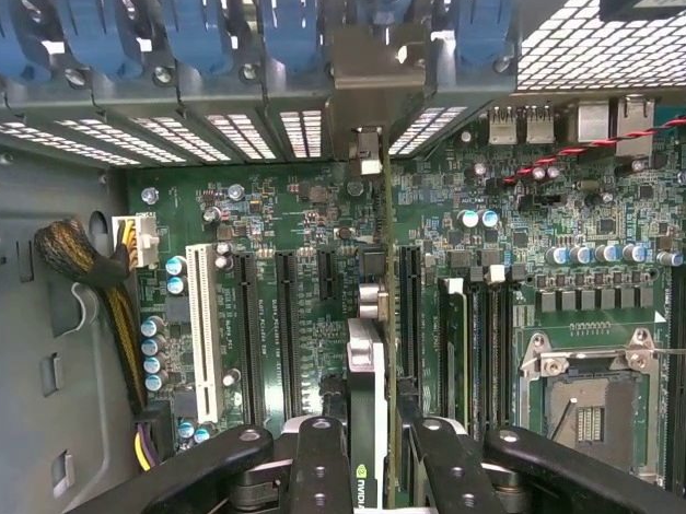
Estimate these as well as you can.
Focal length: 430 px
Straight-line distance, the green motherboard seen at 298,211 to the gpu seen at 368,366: 10 cm.
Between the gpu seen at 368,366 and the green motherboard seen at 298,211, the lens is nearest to the gpu.
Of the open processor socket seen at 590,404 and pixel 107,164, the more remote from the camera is the open processor socket seen at 590,404.
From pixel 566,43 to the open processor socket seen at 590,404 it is 18 cm.
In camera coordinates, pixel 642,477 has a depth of 23 cm.
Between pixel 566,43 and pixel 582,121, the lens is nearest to pixel 566,43.
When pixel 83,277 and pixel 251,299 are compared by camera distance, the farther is pixel 251,299.
